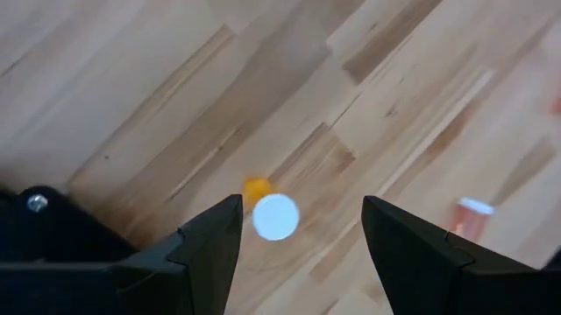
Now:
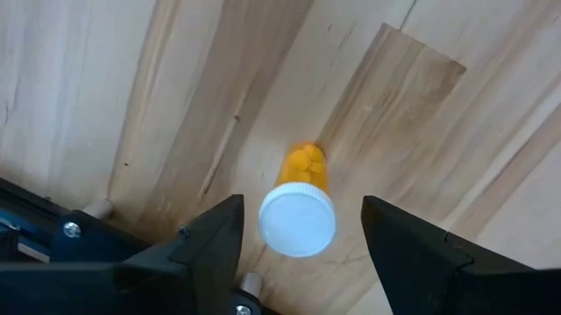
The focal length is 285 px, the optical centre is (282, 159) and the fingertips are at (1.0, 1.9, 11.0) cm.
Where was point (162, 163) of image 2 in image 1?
[144, 165]
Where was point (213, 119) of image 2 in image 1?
[201, 144]
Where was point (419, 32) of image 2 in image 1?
[339, 132]
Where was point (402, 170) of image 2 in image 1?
[313, 206]
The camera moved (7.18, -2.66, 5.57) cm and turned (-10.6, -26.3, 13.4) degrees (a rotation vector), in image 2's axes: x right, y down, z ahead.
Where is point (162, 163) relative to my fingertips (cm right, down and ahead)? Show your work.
Match in image 1: (144, 165)
Lens distortion: small
Without the rotation = (144, 165) rotated by (10.6, 26.3, -13.4) degrees = (282, 128)
Shift in x = 282 - 162 = 120 px
Pixels from centre = 282 - 282 = 0 px
Depth = (focal length · move right - pixels from centre · move ahead) / shift = (285 · 7.18 - 0 · 5.57) / 120 = (2046.3 - 0) / 120 = 2046.3 / 120 = 17.1 cm
Right of the camera = (x - centre x) · depth / focal length = (162 - 282) · 17.1 / 285 = -7.2 cm
Down from the camera = (y - centre y) · depth / focal length = (163 - 159) · 17.1 / 285 = 0.2 cm
Offset = (right, down, depth) - fingertips = (-7.2, 0.2, 17.1) - (1.0, 1.9, 11.0) = (-8.2, -1.7, 6.1) cm
Would closing now pinch that exact spot? no
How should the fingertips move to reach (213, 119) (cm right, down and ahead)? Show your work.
Match in image 1: (201, 144)
Lens distortion: small
Without the rotation = (201, 144) rotated by (10.6, 26.3, -13.4) degrees = (326, 95)
Shift in x = 326 - 213 = 113 px
Pixels from centre = 326 - 282 = 44 px
Depth = (focal length · move right - pixels from centre · move ahead) / shift = (285 · 7.18 - 44 · 5.57) / 113 = (2046.3 - 245.08) / 113 = 1801.22 / 113 = 15.9 cm
Right of the camera = (x - centre x) · depth / focal length = (213 - 282) · 15.9 / 285 = -3.8 cm
Down from the camera = (y - centre y) · depth / focal length = (119 - 159) · 15.9 / 285 = -2.2 cm
Offset = (right, down, depth) - fingertips = (-3.8, -2.2, 15.9) - (1.0, 1.9, 11.0) = (-4.8, -4.1, 4.9) cm
Would closing now pinch that exact spot? no
